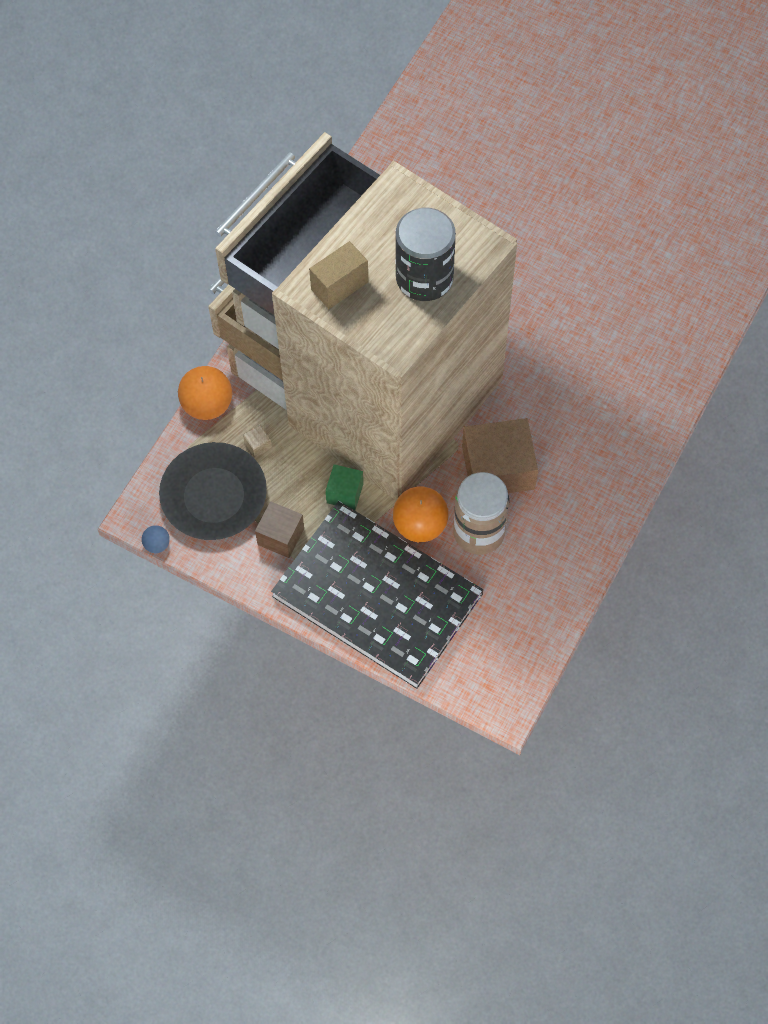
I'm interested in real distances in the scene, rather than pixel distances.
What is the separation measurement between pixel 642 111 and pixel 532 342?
46.1 cm

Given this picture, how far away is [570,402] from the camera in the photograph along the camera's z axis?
2.642m

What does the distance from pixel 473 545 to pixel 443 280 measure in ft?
1.430

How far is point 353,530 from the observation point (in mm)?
2537

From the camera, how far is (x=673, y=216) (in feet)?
9.094

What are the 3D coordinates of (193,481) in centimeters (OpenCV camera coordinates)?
(-27.6, -4.4, 259.0)

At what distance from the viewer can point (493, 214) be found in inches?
109.31

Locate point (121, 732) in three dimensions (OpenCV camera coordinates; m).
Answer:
(-0.461, 0.387, 3.134)

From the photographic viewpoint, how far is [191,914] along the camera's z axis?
3004 mm

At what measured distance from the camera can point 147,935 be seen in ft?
9.813

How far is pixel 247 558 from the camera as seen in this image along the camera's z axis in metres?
2.546

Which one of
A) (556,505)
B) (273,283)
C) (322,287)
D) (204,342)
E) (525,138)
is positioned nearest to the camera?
(322,287)

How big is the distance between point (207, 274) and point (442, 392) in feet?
3.948

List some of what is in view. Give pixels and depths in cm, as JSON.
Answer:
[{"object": "box", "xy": [339, 275], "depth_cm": 223.2}, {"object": "can", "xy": [425, 254], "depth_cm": 217.8}]

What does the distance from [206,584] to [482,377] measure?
0.492 metres

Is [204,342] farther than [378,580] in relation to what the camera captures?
Yes

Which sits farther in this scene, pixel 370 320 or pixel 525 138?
pixel 525 138

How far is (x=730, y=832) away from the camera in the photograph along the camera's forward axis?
3.053 metres
